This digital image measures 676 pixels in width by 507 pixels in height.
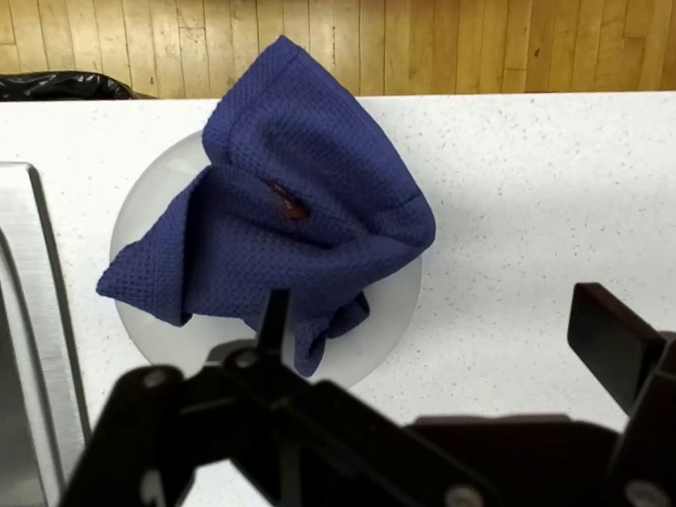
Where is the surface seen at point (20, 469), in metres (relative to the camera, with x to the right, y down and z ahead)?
(-0.295, 0.200, 0.477)

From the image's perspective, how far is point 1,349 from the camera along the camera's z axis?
435mm

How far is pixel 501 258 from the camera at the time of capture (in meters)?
0.442

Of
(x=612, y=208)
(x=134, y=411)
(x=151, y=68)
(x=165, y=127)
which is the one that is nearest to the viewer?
(x=134, y=411)

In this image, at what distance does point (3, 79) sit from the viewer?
0.675 m

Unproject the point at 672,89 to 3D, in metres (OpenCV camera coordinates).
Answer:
(0.785, -0.387, 1.222)

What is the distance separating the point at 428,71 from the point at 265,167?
0.953 m

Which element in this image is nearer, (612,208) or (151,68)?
(612,208)

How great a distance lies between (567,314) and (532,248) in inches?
2.95

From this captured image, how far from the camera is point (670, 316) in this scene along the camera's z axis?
0.472m

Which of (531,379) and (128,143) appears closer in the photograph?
(128,143)

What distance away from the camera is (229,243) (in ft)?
1.028

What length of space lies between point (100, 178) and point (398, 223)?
0.222 m

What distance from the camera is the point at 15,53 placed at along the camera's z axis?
1.108m

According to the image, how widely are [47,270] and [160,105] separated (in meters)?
0.155

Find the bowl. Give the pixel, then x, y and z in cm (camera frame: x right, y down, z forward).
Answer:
(390, 316), at (4.3, 5.1, 42.1)

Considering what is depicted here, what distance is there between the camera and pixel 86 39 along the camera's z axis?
43.61 inches

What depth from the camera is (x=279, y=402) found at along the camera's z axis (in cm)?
9.5

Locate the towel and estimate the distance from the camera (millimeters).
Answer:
(302, 260), 313 millimeters
